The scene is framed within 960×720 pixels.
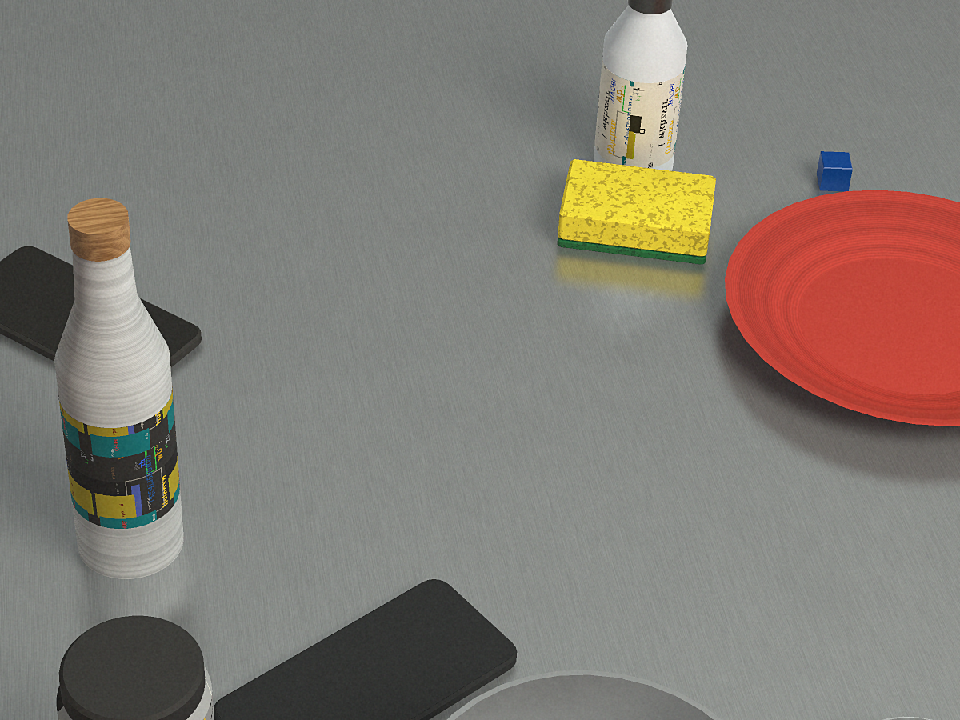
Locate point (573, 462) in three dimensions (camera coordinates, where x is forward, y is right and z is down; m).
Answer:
(1.256, 0.056, 0.061)

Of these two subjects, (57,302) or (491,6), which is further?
(491,6)

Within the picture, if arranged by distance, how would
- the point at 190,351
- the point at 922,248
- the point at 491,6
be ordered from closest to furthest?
1. the point at 190,351
2. the point at 922,248
3. the point at 491,6

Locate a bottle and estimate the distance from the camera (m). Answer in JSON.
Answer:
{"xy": [117, 406], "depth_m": 1.086}

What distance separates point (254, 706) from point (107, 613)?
111mm

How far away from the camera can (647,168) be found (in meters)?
1.438

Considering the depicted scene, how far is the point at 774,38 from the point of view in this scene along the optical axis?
162.7 cm

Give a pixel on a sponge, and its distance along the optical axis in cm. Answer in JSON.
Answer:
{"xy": [637, 211], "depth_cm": 140.0}

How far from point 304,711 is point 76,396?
0.665 ft

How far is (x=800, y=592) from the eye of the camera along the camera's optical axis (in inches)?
46.55

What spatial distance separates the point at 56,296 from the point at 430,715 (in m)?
0.414

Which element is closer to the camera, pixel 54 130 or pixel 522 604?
pixel 522 604

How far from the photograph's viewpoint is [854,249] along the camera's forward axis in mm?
1414

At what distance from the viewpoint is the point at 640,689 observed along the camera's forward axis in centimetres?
100.6

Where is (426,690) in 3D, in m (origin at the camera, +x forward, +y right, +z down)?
(1.107, -0.028, 0.175)

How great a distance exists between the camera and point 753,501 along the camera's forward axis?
48.68 inches

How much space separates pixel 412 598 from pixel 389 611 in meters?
0.016

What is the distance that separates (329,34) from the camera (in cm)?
160.5

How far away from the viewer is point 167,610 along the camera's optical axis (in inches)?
45.43
